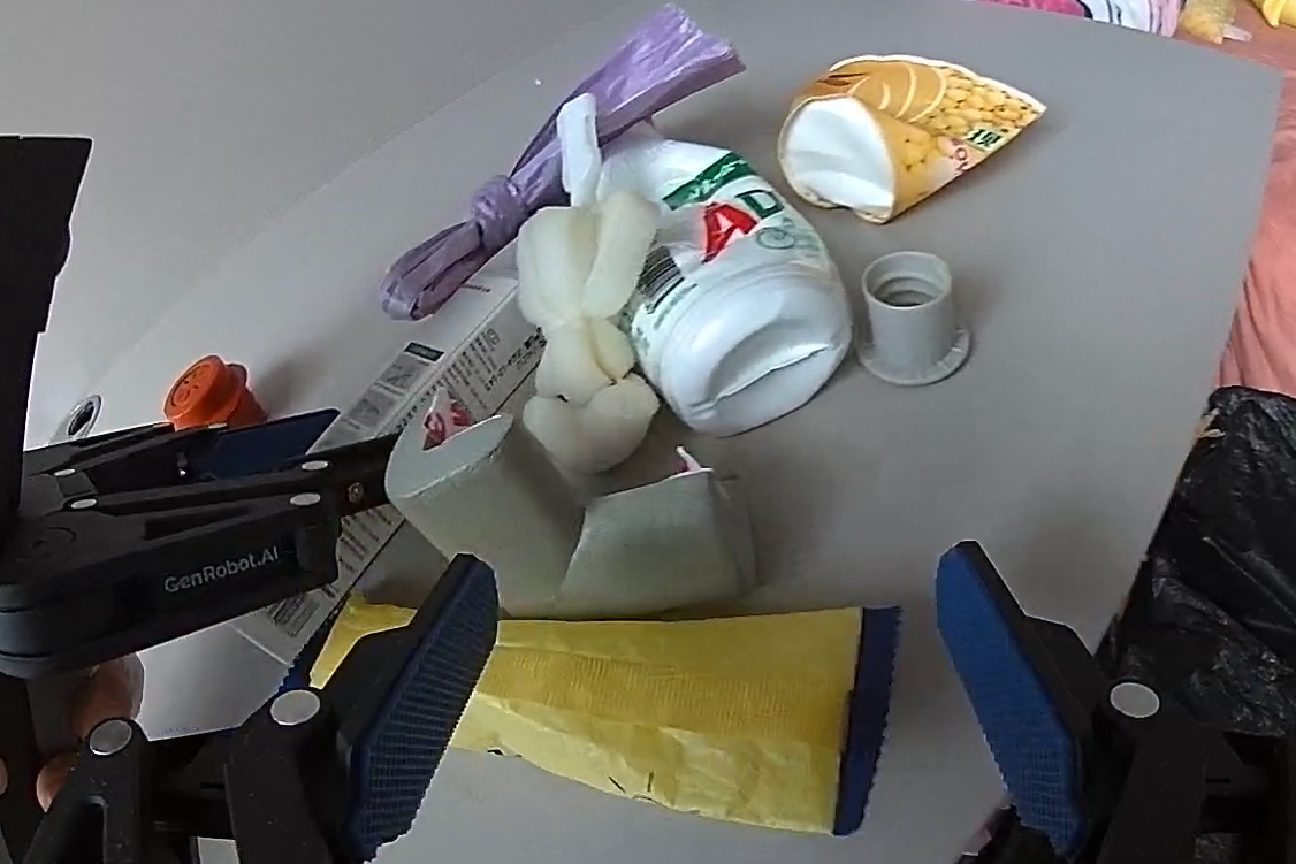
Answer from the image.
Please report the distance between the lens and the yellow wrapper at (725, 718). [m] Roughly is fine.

0.12

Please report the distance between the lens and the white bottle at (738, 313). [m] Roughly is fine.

0.16

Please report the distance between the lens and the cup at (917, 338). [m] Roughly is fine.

0.18

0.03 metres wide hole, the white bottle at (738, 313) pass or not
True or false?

False

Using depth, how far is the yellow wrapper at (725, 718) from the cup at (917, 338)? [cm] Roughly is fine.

11

